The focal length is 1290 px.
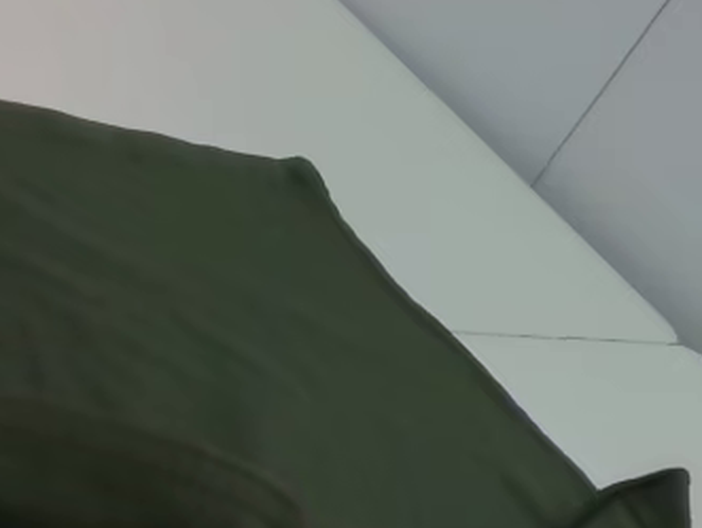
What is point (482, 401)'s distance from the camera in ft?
1.90

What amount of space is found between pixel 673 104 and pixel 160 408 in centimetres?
61.8

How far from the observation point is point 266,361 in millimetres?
503

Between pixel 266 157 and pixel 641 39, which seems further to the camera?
pixel 641 39

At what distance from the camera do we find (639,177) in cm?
96.3

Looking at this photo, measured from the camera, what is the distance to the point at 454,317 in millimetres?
675

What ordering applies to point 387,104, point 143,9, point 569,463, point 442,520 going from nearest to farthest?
1. point 442,520
2. point 569,463
3. point 143,9
4. point 387,104

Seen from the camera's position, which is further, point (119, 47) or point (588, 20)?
point (588, 20)

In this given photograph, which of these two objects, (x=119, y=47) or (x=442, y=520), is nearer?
(x=442, y=520)

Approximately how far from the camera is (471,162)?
3.100 feet

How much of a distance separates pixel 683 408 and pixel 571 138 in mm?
298

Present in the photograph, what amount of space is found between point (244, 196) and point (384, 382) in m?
0.13

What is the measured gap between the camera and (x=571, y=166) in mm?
999

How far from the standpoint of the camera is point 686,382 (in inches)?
31.90

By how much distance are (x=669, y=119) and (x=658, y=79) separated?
0.105 feet

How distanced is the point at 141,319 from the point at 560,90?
604 millimetres

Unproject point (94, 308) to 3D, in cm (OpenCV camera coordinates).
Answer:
(-9.1, 1.6, 46.4)

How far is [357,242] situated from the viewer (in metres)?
0.65

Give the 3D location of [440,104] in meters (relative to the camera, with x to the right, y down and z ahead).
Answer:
(0.071, -0.127, 1.031)

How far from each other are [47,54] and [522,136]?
0.47m

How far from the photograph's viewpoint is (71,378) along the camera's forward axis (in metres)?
0.42

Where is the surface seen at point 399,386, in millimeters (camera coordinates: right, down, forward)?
(21, 52, 548)

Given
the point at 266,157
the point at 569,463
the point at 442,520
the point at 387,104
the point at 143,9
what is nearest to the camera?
the point at 442,520
